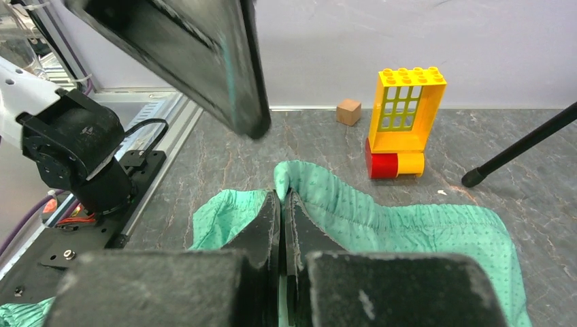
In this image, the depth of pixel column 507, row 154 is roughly 32.0 cm.
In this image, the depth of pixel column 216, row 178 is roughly 42.0 cm.
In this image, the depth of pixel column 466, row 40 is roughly 48.4 cm.
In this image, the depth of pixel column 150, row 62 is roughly 11.9 cm.
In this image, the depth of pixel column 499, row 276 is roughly 23.8 cm.
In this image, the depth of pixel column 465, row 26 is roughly 47.1 cm.
